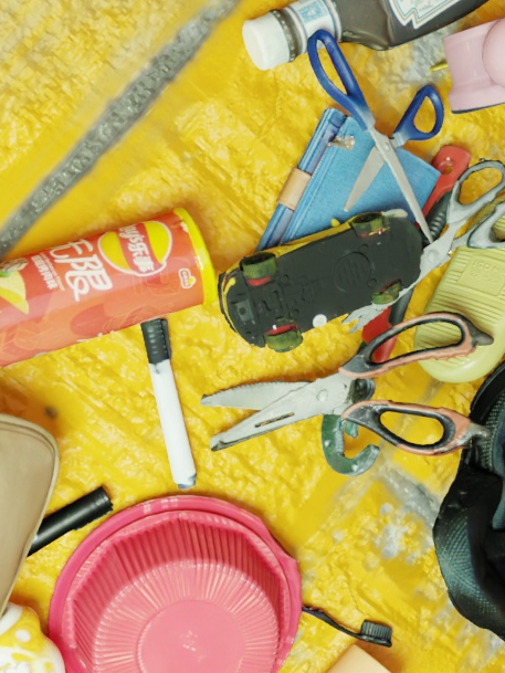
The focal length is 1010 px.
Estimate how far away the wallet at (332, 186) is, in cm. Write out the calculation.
Edge pixels: (336, 108), (259, 250)
Actual span across the view ≈ 12.3 cm
Apparent span = √((336 − 259)² + (250 − 108)²) = 162 px
Depth = focal length × actual span / apparent span = 1010 × 12.3 / 162 = 76.7 cm
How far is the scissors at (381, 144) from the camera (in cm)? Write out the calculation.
Edge pixels: (314, 33), (431, 240)
Actual span across the view ≈ 17.1 cm
Apparent span = √((431 − 314)² + (240 − 33)²) = 238 px
Depth = focal length × actual span / apparent span = 1010 × 17.1 / 238 = 72.6 cm
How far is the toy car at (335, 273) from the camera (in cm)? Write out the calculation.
Edge pixels: (227, 322), (419, 230)
Actual span across the view ≈ 15.4 cm
Apparent span = √((419 − 227)² + (322 − 230)²) = 213 px
Depth = focal length × actual span / apparent span = 1010 × 15.4 / 213 = 73.0 cm
